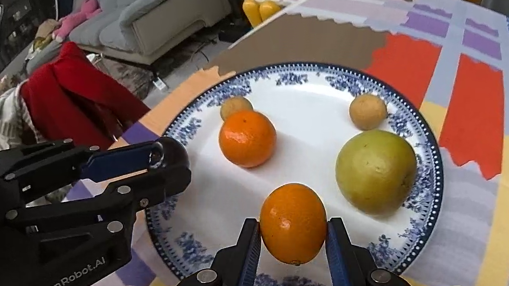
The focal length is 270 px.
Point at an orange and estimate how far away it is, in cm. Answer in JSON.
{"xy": [292, 214], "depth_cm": 10.8}
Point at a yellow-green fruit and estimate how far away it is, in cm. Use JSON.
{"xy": [376, 163], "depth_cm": 13.1}
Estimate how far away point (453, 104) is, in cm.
21.4
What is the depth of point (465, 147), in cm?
18.4
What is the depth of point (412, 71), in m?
0.249
